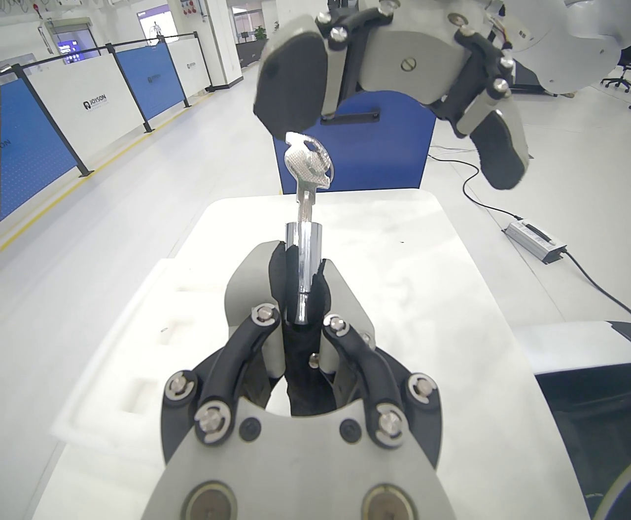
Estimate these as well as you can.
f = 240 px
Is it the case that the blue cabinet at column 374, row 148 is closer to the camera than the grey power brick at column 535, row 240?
yep
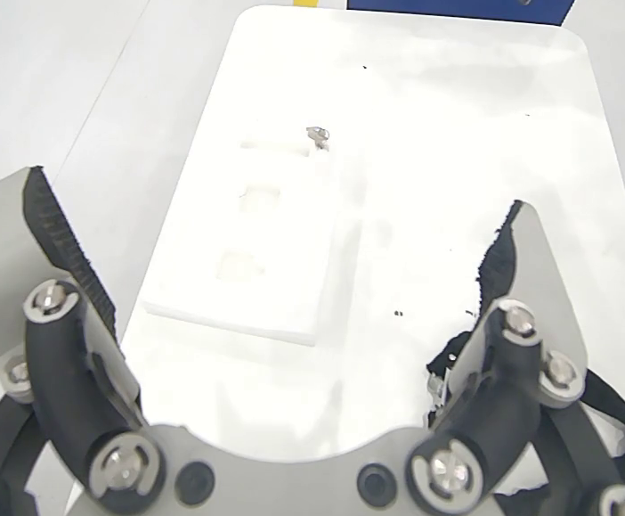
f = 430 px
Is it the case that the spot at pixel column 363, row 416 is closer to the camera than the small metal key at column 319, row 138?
yep
